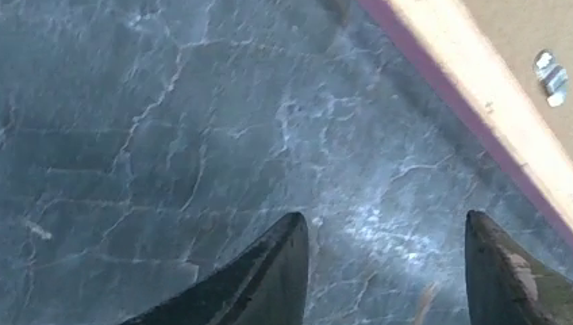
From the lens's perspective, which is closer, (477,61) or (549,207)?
(477,61)

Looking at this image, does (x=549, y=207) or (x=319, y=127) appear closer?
(x=319, y=127)

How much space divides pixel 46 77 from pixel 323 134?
0.069 meters

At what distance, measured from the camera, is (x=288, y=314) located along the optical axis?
11.8 cm

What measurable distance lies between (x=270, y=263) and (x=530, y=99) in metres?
0.115

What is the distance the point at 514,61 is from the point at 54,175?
0.128 metres

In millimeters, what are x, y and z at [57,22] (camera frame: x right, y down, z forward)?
(-45, -28, 125)

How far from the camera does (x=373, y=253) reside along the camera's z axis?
191 millimetres

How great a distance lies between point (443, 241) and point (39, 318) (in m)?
0.126

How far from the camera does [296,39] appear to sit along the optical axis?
14.8 centimetres

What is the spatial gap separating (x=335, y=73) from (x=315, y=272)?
2.51 inches

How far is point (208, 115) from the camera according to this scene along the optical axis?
5.79 inches

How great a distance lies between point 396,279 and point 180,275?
77 millimetres

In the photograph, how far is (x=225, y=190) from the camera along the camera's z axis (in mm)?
158

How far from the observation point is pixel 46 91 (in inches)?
5.12

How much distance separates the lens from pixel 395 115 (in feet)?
0.563

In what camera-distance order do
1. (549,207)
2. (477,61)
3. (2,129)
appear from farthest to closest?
(549,207) → (477,61) → (2,129)

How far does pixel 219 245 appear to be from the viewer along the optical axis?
6.45 inches

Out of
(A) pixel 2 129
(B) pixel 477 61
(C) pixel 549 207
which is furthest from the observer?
(C) pixel 549 207

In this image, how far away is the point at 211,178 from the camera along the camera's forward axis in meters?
0.155

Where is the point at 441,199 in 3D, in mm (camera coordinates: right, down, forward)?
(53, 13, 195)

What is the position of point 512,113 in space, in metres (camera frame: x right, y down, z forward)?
(0.067, -0.015, 0.164)

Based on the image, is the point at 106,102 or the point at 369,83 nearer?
the point at 106,102
